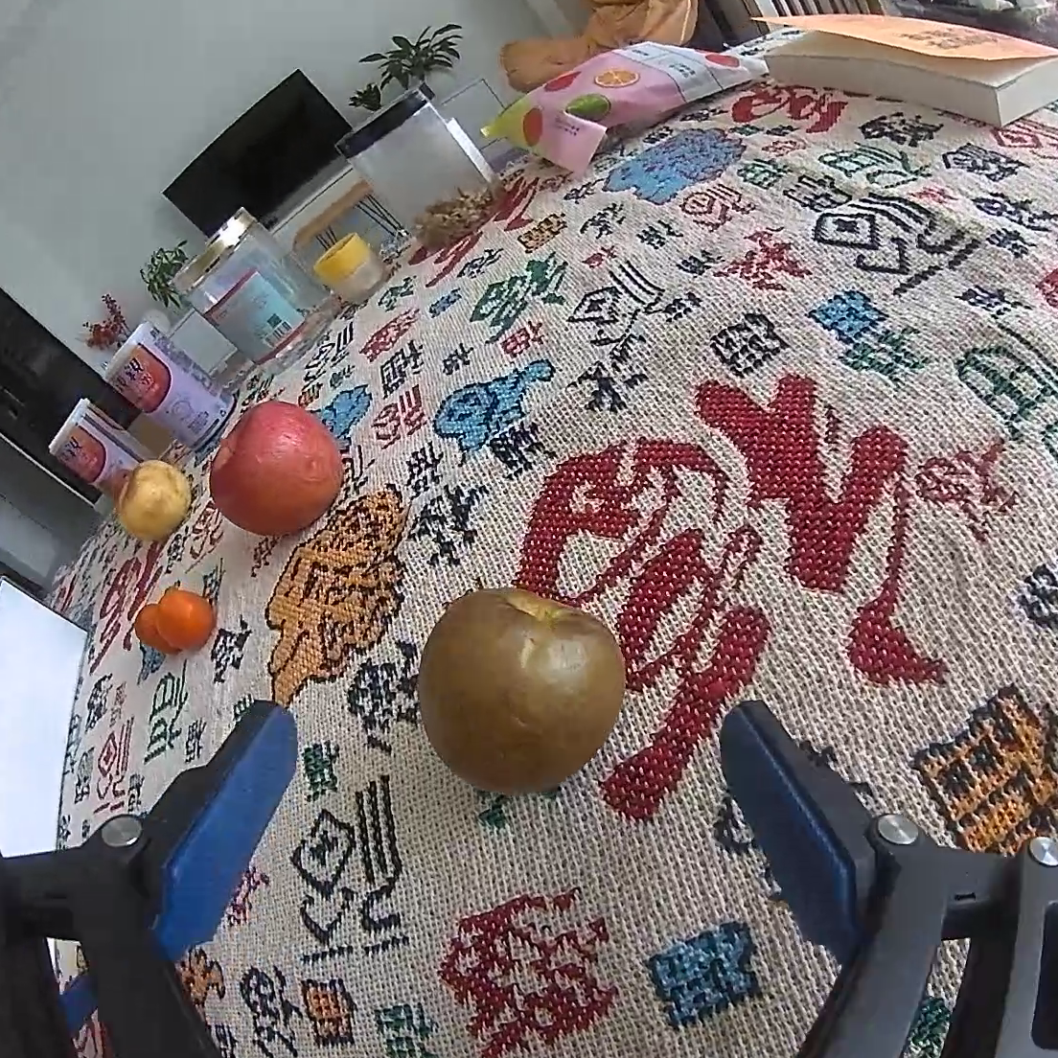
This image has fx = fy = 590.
Question: Estimate the brown round fruit at column 520, row 684's real width, not how big it looks in the image.
Answer: It measures about 4.4 cm.

Question: Give me the depth of the yellow fruit at column 158, row 494.
Answer: Its depth is about 37.9 cm.

